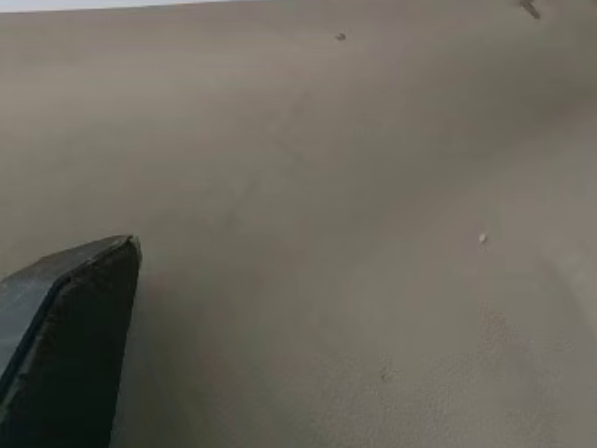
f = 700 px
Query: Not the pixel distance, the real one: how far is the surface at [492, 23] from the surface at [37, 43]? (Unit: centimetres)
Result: approx 9.6 centimetres
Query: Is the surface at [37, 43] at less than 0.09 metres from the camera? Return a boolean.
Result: false
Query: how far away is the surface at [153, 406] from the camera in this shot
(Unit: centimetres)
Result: I'd estimate 9.2 centimetres.
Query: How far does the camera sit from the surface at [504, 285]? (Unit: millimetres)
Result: Close to 113 millimetres.
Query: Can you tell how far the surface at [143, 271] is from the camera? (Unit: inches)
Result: Around 4.1 inches.
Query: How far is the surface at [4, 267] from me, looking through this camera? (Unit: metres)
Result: Roughly 0.097 metres.
